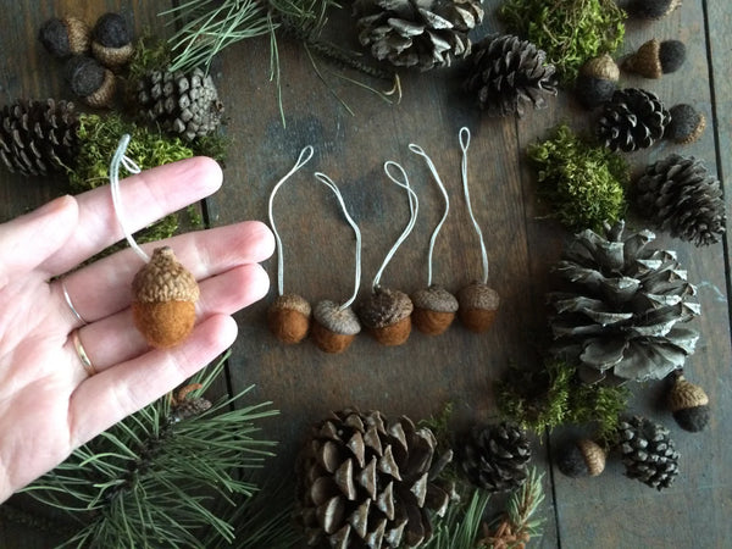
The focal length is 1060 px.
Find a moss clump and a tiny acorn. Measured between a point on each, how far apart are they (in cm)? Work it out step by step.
Moss clump: at (560, 400), depth ≈ 46.6 cm
Tiny acorn: at (164, 300), depth ≈ 39.9 cm
Difference across the image ≈ 16.9 cm
Depth difference = 46.6 - 39.9 = 6.7 cm
Straight-line distance = √(difference across the image² + depth difference²) = √(16.9² + 6.7²) = 18.2 cm
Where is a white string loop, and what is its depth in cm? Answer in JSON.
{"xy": [466, 190], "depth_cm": 48.5}
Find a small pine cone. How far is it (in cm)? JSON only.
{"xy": [509, 76], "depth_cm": 46.3}
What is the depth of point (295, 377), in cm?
47.4
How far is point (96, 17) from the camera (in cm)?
46.9
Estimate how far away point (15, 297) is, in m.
0.414
